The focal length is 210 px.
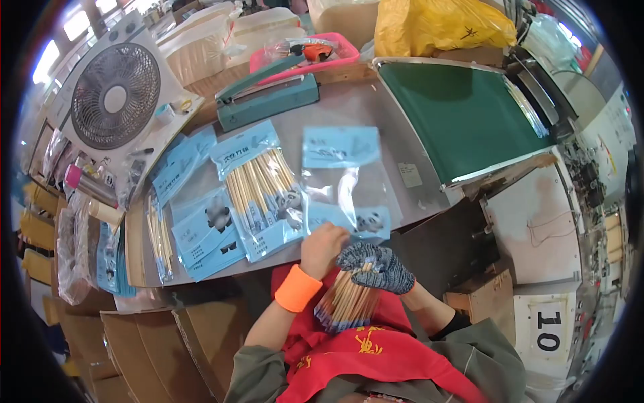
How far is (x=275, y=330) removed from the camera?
301 mm

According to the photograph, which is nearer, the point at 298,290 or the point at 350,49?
the point at 298,290

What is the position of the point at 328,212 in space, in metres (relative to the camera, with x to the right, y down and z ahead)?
(0.001, 0.036, 0.460)

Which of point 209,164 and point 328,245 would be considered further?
point 209,164

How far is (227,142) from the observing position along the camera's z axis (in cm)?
50.4

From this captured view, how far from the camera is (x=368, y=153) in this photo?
1.660 feet

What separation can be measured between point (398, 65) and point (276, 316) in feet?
2.24

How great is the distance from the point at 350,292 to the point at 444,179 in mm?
300

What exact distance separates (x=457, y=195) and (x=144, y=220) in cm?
87.4

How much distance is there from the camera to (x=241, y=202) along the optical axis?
43.9 cm

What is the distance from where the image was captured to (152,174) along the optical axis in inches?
19.74

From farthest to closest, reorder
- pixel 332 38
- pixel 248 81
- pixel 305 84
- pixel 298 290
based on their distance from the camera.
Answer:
pixel 332 38
pixel 305 84
pixel 248 81
pixel 298 290

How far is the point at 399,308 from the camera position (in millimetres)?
434

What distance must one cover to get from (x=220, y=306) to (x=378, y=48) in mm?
1088

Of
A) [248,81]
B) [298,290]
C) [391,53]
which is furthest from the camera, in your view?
[391,53]

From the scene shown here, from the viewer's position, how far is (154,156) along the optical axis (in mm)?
444

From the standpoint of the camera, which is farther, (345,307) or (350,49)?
(350,49)

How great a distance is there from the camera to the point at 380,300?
0.44m

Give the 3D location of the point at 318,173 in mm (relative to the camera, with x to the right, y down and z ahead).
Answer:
(-22, -54, 484)

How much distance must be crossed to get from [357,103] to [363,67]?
147 millimetres

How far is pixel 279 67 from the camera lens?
45.2cm

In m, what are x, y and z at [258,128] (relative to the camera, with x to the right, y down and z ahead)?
(-0.195, -0.191, 0.535)

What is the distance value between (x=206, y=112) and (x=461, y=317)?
2.810 feet
